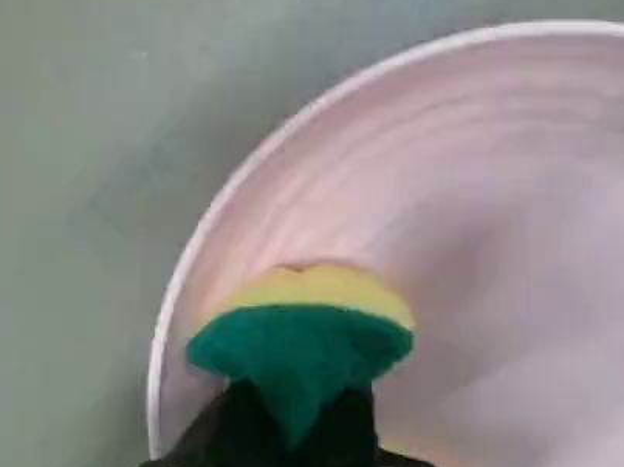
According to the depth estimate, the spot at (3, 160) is 17 centimeters from the camera.
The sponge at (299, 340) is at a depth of 14 centimeters.
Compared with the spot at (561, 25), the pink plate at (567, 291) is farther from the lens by 3 centimeters.
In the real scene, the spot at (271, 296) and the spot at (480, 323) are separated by 6 centimeters, point to point.
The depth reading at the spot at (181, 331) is 15 centimeters.
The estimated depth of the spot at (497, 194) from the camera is 16 centimeters.
